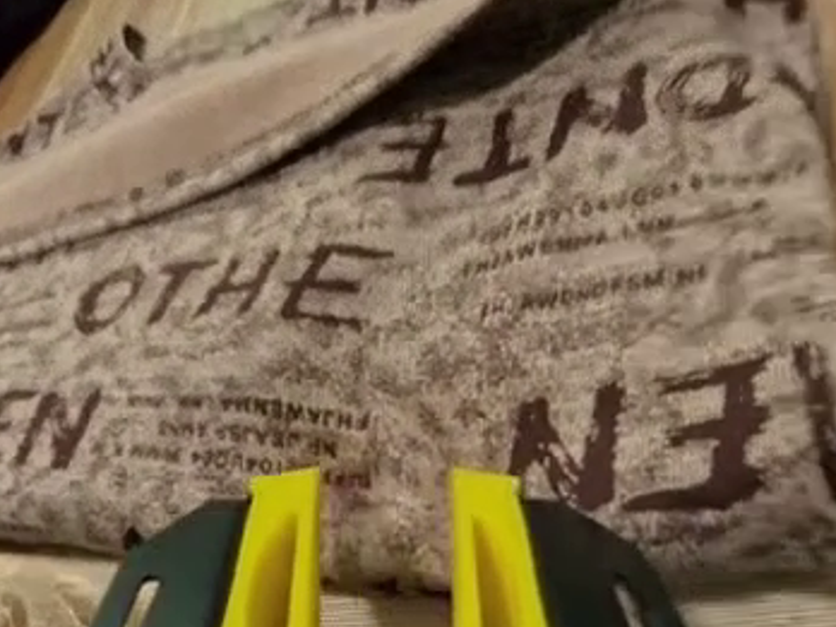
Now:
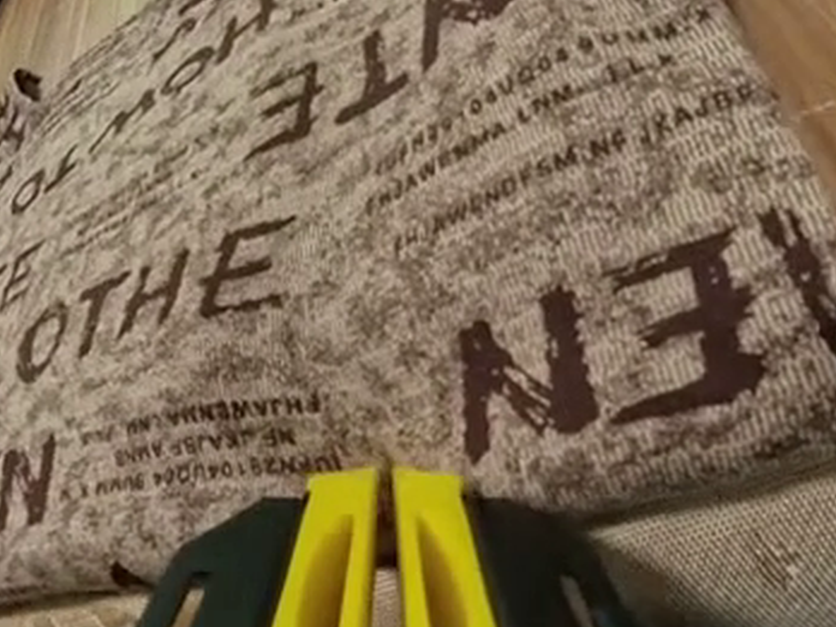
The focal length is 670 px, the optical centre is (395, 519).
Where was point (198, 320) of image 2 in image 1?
[277, 319]
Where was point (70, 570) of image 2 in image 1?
[83, 523]
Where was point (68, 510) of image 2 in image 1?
[97, 464]
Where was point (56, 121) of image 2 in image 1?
[157, 88]
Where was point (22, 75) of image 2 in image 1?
[130, 33]
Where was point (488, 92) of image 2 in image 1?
[601, 200]
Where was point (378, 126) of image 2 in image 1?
[492, 198]
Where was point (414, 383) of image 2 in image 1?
[467, 437]
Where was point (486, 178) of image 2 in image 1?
[581, 277]
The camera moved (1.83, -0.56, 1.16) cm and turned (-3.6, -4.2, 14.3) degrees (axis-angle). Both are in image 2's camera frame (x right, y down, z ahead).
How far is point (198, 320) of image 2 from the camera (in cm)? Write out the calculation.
In image 1: (277, 319)
Lens distortion: too large to triangulate
Depth by eye ≈ 17.4 cm
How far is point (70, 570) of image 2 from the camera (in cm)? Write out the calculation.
In image 1: (83, 523)
Lens distortion: too large to triangulate
Depth by eye ≈ 18.6 cm
